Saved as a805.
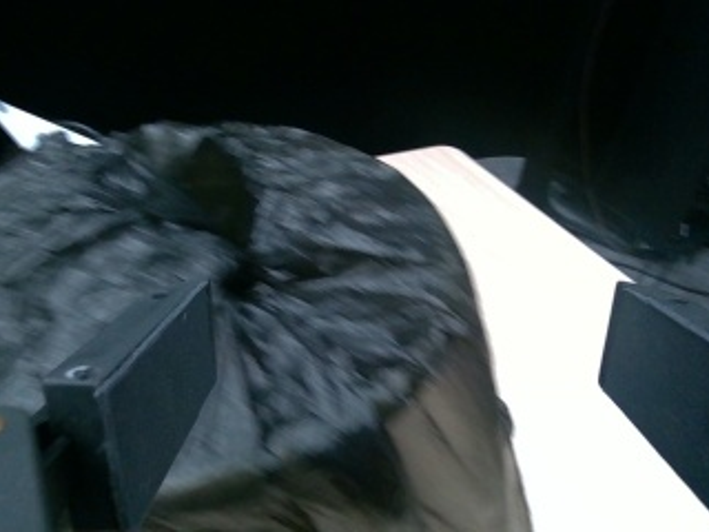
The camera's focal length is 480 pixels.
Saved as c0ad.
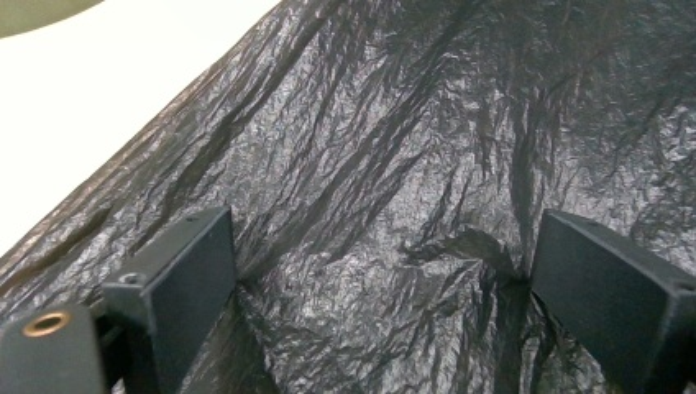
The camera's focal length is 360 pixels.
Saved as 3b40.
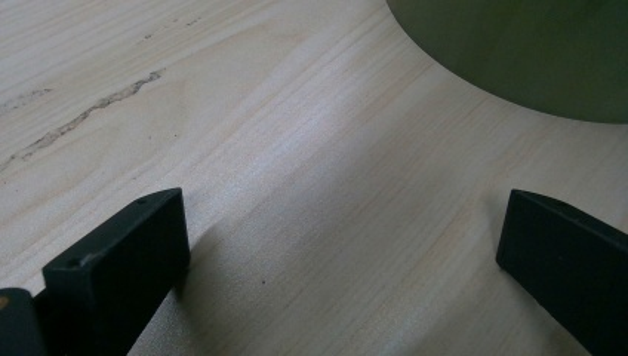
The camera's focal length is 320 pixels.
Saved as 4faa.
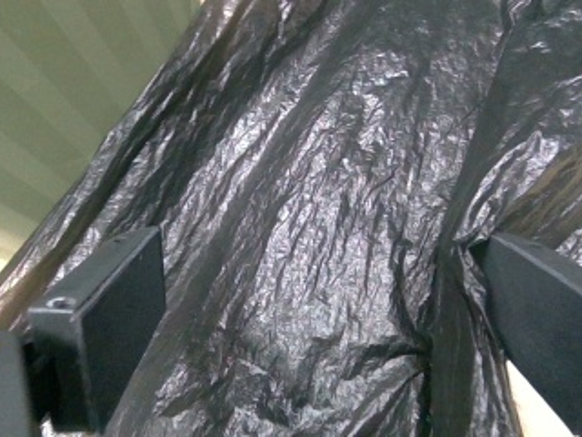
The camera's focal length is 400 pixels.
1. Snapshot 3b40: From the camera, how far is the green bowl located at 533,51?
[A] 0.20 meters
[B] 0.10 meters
B
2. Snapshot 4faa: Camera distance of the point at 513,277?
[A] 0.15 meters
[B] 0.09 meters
B
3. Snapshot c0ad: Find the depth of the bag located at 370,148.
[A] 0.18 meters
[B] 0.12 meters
B
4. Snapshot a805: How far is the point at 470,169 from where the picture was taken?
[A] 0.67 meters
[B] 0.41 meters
A
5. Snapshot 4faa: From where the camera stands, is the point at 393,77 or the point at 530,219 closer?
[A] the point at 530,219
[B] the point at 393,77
A
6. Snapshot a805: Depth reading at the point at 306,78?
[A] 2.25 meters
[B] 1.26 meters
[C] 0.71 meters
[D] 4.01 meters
B
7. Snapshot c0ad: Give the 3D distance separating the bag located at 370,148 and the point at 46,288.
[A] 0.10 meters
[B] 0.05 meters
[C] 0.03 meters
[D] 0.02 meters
A
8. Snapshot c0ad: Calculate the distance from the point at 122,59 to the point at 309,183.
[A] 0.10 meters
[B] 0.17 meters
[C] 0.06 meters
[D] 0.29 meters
A
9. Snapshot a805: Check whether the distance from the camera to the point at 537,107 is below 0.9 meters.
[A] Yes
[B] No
B
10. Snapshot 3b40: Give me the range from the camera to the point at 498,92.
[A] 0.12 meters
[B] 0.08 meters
A
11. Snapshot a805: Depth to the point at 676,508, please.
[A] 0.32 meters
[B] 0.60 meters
A
